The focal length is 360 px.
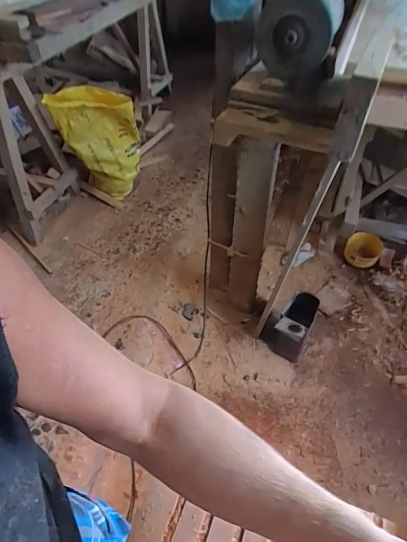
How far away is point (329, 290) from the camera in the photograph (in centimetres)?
170.7

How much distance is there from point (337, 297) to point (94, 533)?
141.4cm

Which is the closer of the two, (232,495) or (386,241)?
(232,495)

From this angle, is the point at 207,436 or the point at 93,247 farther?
the point at 93,247

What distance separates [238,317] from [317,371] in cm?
38.1

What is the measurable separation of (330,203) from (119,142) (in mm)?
1115

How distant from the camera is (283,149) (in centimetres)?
225.7

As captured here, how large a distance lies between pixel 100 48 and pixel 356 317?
2.207 metres

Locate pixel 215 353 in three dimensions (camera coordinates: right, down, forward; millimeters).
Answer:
(47, 330, 1445)

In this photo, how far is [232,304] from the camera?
1.538m

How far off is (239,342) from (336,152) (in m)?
0.941

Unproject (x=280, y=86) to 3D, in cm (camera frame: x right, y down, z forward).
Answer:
(17.9, -43.0, 83.7)

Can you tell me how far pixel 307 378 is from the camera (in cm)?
141.4

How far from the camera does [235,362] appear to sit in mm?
1436

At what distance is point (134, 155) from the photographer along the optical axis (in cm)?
176.9

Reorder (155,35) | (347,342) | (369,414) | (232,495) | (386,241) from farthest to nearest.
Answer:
(155,35), (386,241), (347,342), (369,414), (232,495)

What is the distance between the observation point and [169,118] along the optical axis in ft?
7.357

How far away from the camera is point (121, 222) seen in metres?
1.746

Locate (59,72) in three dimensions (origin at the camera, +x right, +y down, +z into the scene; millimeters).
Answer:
(-950, -1312, 2372)

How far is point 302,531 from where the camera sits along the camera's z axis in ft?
0.932

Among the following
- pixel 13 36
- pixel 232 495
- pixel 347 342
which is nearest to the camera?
pixel 232 495

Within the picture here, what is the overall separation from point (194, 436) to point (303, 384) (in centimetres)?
119.0

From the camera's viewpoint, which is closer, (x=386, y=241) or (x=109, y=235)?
(x=109, y=235)
